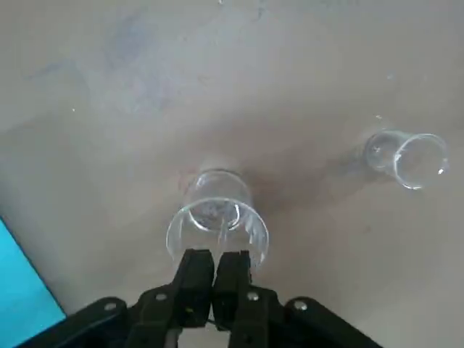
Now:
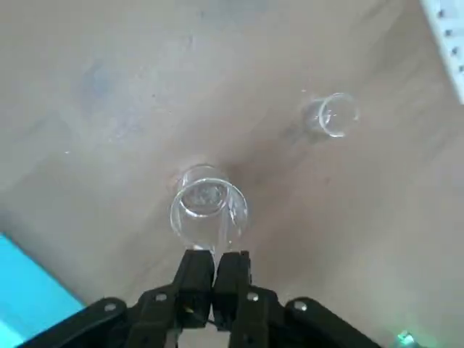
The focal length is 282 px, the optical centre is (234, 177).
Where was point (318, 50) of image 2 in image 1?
[411, 72]
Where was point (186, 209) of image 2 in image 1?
[192, 217]
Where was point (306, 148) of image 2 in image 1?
[355, 186]
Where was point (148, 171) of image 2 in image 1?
[161, 160]
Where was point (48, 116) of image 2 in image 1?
[62, 61]
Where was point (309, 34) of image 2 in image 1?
[406, 48]
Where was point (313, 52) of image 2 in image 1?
[403, 73]
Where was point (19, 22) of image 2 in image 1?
out of view
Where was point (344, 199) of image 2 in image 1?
[380, 258]
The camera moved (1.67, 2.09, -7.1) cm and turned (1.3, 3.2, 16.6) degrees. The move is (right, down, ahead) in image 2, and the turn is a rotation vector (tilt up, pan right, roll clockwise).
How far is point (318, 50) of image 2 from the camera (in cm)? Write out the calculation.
In image 1: (411, 72)
Lens distortion: small
Corrected for the turn = (411, 72) rotated by (-1.3, -3.2, -16.6) degrees = (354, 40)
Shift in x = 354 - 318 = 36 px
Pixels from centre = 354 - 234 = 120 px
Depth = (focal length * move right - pixels from centre * move ahead) / shift = (282 * 1.67 - 120 * (-7.1)) / 36 = (470.94 - (-852)) / 36 = 1322.94 / 36 = 36.7 cm
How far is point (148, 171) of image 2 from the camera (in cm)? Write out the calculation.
In image 1: (161, 160)
Lens distortion: small
Corrected for the turn = (161, 160) rotated by (-1.3, -3.2, -16.6) degrees = (143, 190)
Shift in y = 190 - 171 = 19 px
Pixels from centre = 190 - 177 = 13 px
Depth = (focal length * move down - pixels from centre * move ahead) / shift = (282 * 2.09 - 13 * (-7.1)) / 19 = (589.38 - (-92.3)) / 19 = 681.68 / 19 = 35.9 cm
